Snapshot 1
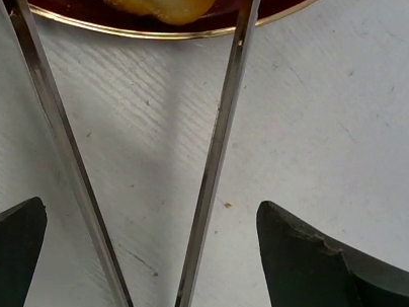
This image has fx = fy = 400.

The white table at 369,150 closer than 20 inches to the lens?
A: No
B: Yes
B
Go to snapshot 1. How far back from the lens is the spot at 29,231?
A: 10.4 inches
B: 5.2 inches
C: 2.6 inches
B
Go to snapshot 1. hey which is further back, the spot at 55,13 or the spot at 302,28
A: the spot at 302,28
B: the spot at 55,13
A
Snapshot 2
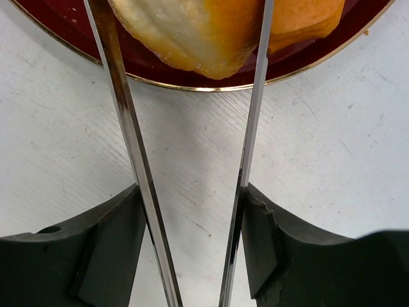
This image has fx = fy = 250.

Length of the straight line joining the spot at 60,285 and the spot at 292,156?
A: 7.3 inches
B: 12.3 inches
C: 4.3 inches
A
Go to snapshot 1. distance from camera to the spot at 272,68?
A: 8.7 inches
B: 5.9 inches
A
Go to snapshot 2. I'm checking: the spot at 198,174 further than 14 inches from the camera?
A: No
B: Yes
A
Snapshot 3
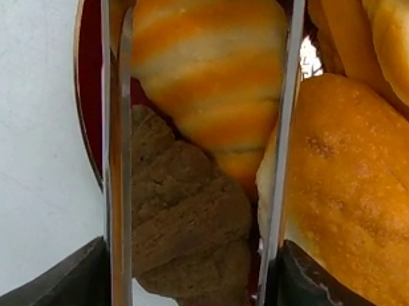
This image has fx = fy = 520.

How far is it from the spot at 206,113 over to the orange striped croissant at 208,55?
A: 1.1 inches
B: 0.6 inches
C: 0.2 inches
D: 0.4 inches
A
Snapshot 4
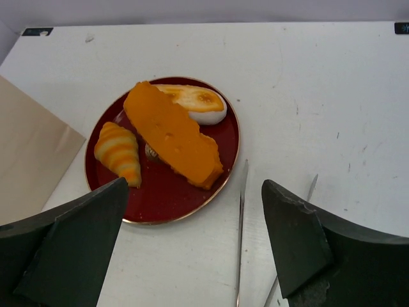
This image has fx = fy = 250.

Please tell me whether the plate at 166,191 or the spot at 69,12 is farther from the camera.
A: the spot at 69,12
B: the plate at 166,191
A
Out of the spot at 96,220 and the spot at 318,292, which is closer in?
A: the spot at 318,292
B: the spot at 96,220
A
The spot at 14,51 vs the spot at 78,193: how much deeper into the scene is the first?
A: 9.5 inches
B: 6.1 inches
A
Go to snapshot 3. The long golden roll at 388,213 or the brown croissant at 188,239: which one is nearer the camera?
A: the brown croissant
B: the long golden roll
B
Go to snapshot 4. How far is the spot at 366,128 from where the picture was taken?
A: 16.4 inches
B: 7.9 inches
A
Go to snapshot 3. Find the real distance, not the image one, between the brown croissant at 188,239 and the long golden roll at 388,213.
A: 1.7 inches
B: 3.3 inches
B
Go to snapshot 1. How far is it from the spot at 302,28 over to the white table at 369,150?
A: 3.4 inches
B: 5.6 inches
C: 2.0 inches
A
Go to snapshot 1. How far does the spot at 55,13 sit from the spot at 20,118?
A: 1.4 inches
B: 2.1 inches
B
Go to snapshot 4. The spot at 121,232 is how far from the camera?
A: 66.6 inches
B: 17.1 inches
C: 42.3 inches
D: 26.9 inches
B
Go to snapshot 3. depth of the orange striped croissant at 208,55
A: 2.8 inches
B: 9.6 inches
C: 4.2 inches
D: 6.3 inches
B
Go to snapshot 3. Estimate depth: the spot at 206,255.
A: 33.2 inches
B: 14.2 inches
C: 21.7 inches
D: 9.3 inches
D
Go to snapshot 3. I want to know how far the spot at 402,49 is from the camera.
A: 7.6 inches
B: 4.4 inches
A
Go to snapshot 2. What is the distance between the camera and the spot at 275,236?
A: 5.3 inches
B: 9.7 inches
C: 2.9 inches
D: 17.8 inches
C
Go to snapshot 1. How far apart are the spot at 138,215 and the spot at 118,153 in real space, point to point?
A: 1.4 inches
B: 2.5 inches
A
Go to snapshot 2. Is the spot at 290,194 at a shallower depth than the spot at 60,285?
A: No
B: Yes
A
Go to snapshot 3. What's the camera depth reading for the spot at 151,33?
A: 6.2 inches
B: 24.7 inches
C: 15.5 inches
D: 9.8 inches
D
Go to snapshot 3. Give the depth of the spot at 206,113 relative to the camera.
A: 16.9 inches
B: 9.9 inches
B
